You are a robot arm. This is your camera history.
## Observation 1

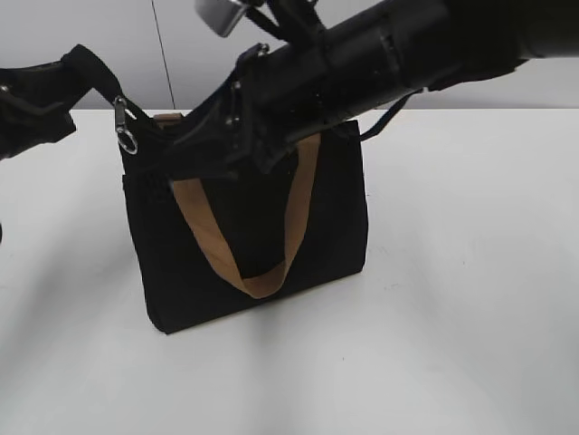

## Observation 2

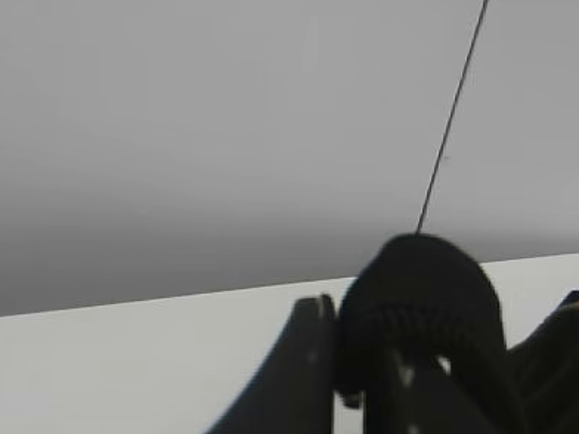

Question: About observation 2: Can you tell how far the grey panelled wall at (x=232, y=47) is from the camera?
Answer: Approximately 22.3 inches.

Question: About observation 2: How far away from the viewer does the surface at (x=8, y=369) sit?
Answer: Approximately 18.6 inches.

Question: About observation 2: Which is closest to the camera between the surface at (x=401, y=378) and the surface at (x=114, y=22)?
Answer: The surface at (x=401, y=378).

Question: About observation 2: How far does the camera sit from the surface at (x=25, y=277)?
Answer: Approximately 24.1 inches.

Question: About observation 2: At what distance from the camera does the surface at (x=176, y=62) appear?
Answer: Approximately 22.0 inches.

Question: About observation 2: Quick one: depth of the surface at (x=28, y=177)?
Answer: Approximately 22.4 inches.

